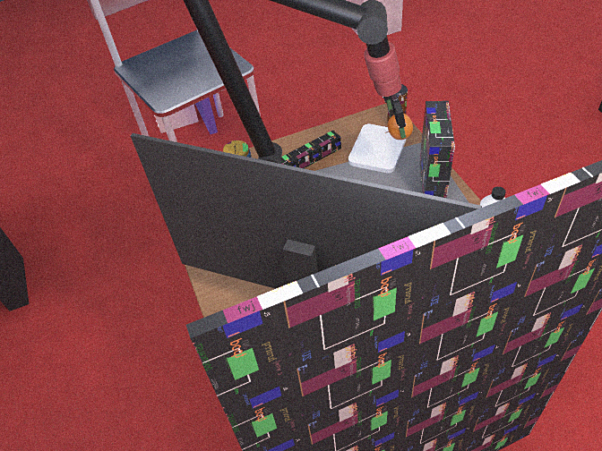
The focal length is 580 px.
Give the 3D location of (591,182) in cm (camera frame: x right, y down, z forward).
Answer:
(40.5, -5.9, 78.1)

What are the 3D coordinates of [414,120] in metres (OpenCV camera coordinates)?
(0.538, -0.500, 2.706)

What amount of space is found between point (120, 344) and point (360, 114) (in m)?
1.150

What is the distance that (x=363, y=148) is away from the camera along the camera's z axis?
5.374 feet

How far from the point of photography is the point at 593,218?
861 mm

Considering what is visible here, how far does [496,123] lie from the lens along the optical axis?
8.684 feet

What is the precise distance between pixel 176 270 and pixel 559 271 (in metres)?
1.586

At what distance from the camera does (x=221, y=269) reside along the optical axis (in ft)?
4.147

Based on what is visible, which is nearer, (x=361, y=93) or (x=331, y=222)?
(x=331, y=222)

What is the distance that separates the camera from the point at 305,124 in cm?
274.7

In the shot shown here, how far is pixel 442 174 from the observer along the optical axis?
1390 millimetres

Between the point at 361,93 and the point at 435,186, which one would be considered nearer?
the point at 435,186

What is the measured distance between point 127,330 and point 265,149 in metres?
1.029

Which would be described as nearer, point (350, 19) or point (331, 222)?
point (331, 222)

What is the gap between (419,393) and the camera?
1.083m

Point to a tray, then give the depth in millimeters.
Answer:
[376, 149], 1629 millimeters

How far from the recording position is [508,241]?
802 millimetres

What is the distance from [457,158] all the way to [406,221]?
1.694m

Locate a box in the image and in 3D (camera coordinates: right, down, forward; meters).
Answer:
(436, 148), at (0.317, -0.179, 1.328)
